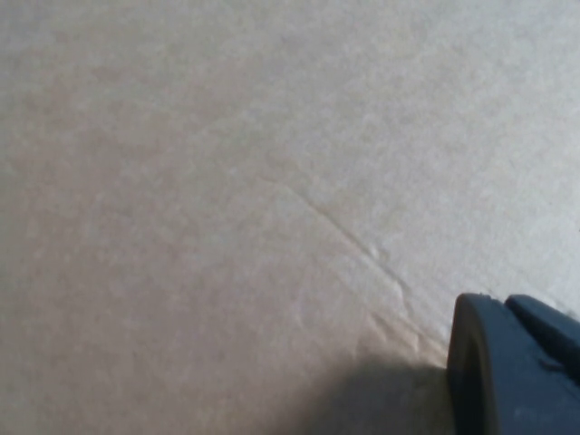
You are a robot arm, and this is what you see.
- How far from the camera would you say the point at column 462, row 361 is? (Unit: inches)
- 4.3 inches
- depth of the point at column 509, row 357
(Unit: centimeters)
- 9.0 centimeters
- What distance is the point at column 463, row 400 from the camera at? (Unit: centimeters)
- 10.9 centimeters
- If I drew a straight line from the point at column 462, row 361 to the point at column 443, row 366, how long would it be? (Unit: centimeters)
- 2.9 centimeters
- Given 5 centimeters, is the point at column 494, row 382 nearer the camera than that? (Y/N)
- N
